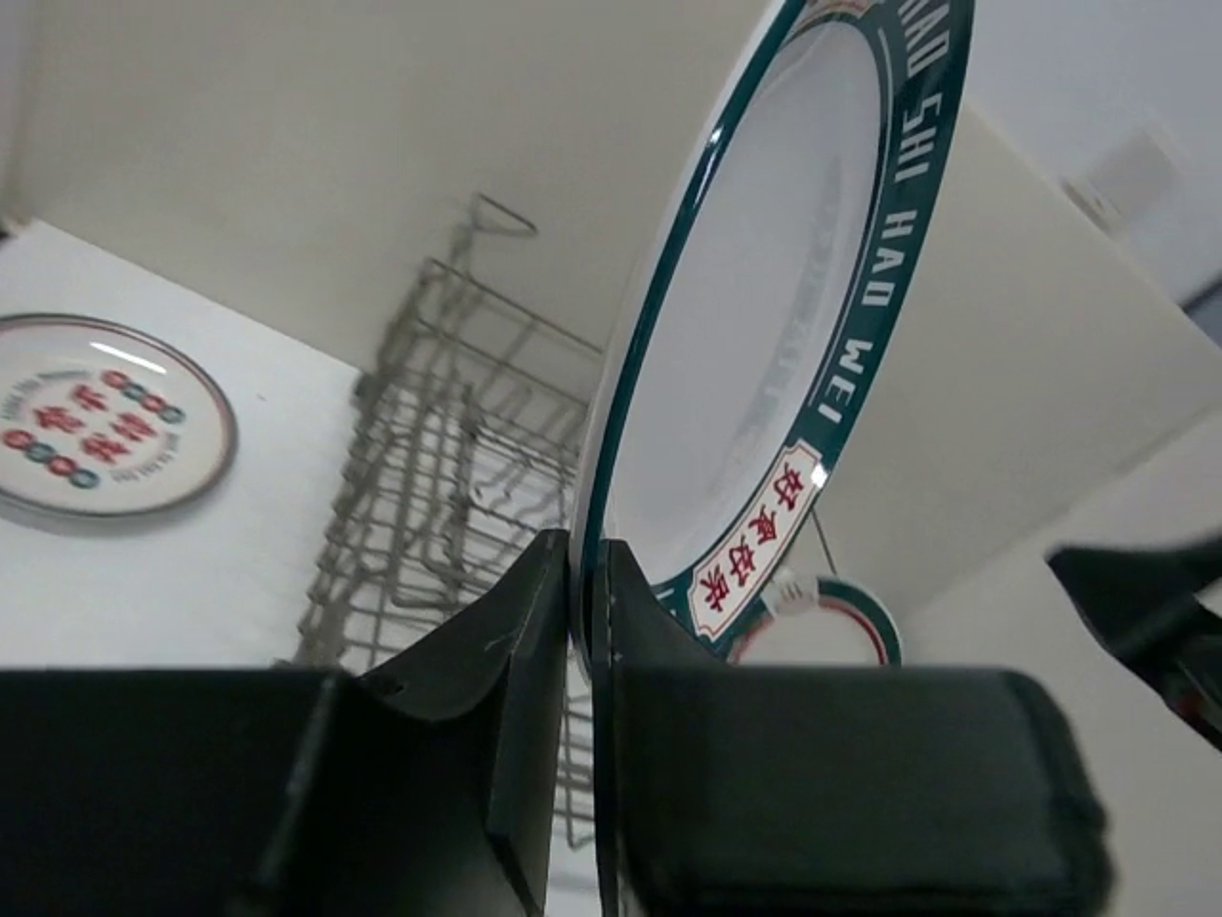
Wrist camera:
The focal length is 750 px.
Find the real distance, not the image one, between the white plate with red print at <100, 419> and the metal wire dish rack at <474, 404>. About 13.4 inches
